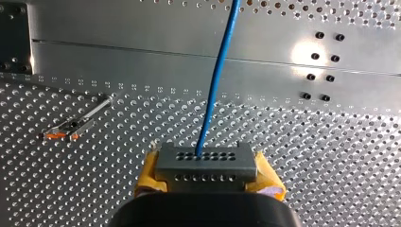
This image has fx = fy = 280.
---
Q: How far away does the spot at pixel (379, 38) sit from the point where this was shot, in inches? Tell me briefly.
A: I'd say 16.4 inches.
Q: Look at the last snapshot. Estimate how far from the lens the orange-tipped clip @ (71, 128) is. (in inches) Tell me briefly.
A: About 12.3 inches.
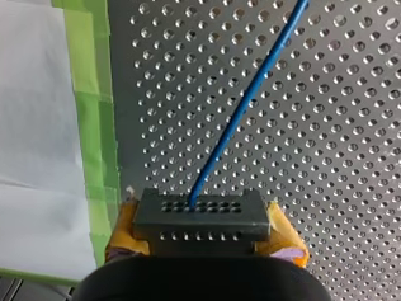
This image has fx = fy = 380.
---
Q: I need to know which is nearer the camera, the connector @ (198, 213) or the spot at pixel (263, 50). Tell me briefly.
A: The connector @ (198, 213) is nearer the lens.
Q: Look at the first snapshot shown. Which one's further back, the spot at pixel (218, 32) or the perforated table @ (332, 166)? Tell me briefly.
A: It would be the perforated table @ (332, 166).
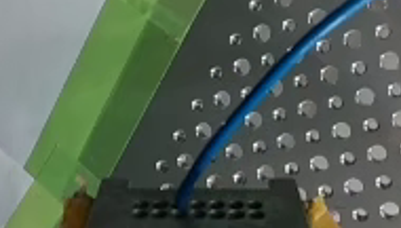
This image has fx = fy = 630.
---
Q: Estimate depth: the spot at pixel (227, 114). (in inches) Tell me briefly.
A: Around 13.1 inches.
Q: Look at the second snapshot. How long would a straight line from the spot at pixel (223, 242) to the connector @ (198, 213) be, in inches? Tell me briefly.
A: Around 0.5 inches, point to point.
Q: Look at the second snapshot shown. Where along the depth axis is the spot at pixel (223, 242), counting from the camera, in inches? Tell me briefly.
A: I'd estimate 4.7 inches.
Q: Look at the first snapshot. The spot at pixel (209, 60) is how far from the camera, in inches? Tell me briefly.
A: I'd estimate 16.8 inches.
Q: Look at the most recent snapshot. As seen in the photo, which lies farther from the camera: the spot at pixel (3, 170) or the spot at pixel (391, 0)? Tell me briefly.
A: It's the spot at pixel (3, 170).
